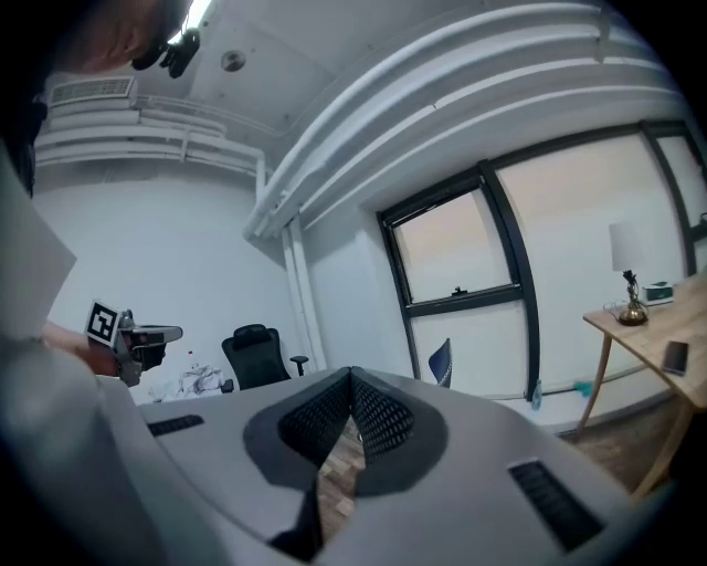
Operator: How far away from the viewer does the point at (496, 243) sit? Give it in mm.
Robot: 905 millimetres.
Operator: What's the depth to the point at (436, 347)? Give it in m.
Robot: 1.222 metres.
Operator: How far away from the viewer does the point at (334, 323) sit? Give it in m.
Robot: 1.508 metres.
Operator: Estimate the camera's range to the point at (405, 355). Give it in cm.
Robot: 124.8 centimetres.
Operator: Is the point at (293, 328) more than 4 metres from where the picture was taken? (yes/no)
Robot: No.
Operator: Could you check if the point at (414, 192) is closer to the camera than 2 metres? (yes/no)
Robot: Yes.
